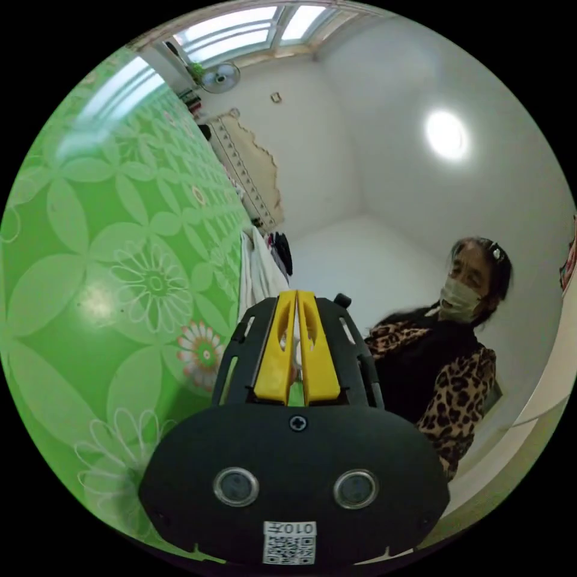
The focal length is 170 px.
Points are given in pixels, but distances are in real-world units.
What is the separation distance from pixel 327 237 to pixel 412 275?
1657mm

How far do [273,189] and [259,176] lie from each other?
0.315 m

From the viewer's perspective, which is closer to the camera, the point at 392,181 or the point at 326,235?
the point at 392,181

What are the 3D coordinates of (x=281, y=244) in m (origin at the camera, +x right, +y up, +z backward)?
(-0.084, 0.452, -1.485)

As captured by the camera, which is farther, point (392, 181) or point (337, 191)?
point (337, 191)

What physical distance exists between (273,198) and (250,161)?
72.1cm

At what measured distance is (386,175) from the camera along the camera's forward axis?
2063 mm

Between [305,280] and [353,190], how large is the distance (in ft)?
7.076

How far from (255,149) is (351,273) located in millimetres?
2399

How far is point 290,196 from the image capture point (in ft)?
8.738

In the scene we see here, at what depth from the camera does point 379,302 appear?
1935mm

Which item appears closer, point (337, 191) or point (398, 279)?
point (398, 279)

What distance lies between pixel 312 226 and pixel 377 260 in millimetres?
1503

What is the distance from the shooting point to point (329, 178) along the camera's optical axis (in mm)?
2641

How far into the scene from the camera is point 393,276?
205.9 centimetres

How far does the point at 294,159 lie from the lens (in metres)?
2.266

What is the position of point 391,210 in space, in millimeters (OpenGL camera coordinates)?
(1772, 1484, -2442)

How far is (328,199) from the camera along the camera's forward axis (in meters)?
2.909

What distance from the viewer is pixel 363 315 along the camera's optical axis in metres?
1.920

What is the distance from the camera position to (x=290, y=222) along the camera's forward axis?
2.991 metres

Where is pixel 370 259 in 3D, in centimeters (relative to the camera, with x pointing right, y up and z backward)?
(121.4, 53.4, -237.7)
